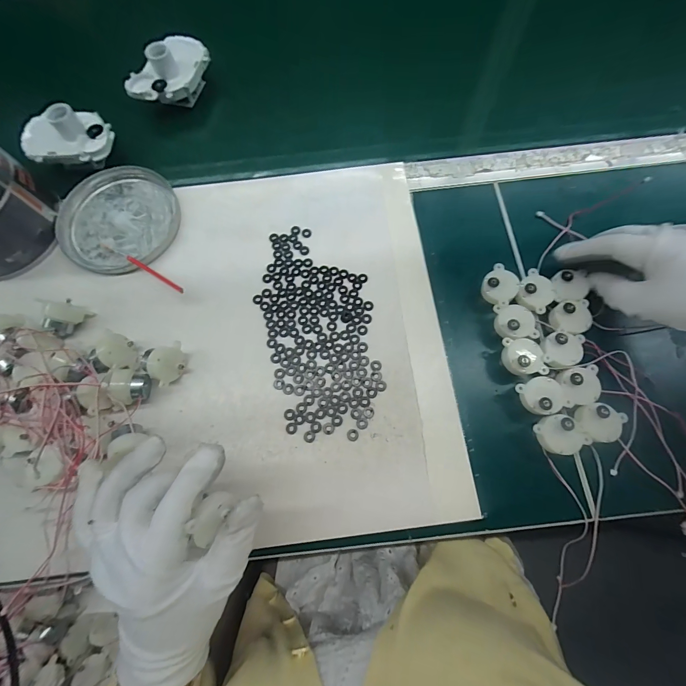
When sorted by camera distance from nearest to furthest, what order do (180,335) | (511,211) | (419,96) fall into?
(180,335) < (511,211) < (419,96)

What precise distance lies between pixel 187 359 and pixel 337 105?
2.771 ft

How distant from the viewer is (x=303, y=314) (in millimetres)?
333

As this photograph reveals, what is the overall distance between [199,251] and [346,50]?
75.1cm

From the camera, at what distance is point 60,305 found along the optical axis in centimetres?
32.0

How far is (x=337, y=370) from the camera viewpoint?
12.41 inches

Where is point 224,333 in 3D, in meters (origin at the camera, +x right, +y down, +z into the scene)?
(-0.119, -0.010, 0.326)

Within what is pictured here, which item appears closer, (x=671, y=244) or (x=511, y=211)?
(x=671, y=244)

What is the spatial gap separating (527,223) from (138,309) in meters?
0.42

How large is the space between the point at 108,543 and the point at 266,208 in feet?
1.07

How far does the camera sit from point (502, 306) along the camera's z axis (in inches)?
11.97

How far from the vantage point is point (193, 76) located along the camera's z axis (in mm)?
399

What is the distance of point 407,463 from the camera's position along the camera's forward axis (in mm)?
290

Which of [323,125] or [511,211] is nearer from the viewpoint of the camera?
[511,211]

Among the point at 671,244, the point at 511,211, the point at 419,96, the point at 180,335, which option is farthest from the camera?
the point at 419,96

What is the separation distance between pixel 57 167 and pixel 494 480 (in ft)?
1.94

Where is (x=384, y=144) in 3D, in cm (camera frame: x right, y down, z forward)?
(11.8, -56.7, 92.8)

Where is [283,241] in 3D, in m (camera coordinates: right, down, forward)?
(-0.065, -0.111, 0.358)

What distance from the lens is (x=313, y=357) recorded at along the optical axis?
0.32 metres

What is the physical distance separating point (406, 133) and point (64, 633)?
1.17m

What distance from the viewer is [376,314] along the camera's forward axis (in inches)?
13.03

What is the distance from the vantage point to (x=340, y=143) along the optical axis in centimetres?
91.3

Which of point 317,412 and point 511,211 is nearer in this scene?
point 317,412
